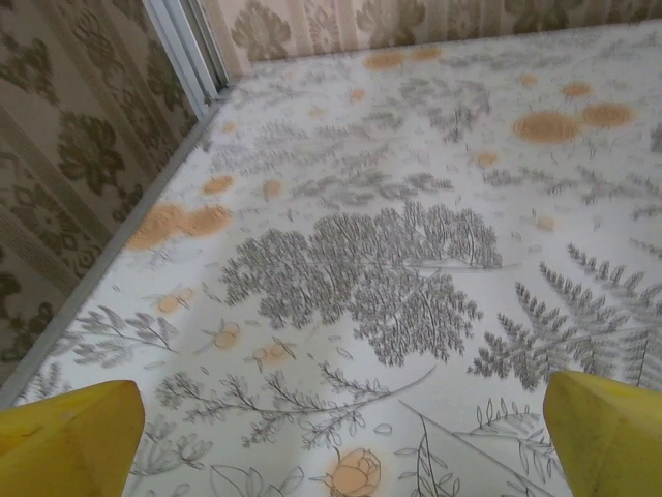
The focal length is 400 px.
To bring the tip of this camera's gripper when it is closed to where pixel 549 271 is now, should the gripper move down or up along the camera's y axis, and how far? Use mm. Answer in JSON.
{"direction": "up", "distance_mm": 23}

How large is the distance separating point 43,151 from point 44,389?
0.188 meters

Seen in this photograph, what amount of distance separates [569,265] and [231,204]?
211 mm

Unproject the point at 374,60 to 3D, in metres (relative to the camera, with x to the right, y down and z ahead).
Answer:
(0.040, -0.186, 0.397)

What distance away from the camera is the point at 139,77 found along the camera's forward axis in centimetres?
39.4

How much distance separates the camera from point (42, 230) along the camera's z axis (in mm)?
302

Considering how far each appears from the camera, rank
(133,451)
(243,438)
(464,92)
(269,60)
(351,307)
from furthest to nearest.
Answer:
(269,60) → (464,92) → (351,307) → (243,438) → (133,451)

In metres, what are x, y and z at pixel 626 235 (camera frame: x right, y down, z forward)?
(0.150, -0.007, 0.205)

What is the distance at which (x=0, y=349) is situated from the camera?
27.3cm

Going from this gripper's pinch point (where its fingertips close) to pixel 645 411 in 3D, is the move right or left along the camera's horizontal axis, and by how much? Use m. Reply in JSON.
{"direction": "right", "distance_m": 0.053}

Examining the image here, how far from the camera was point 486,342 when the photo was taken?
7.10 inches

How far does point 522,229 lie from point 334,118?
7.25 inches

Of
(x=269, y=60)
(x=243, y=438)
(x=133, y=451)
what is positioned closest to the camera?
(x=133, y=451)

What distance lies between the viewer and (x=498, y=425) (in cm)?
15.7

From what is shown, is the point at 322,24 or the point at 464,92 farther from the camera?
the point at 322,24

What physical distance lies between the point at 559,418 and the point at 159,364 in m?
0.182

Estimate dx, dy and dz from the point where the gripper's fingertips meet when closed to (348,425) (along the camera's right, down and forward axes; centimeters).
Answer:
(0.4, 3.9, 7.3)

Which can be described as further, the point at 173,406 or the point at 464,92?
the point at 464,92

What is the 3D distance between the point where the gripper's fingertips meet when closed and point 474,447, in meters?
0.089

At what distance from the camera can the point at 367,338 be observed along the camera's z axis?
19.3cm

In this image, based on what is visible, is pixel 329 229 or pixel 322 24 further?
pixel 322 24

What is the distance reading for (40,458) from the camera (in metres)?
0.065

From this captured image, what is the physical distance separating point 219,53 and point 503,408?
46.6 cm

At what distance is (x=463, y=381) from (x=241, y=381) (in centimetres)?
10.1

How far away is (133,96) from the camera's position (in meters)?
0.388

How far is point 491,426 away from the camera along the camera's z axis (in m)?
0.157

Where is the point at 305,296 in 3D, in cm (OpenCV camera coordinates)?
(-1.6, 2.5, 21.6)
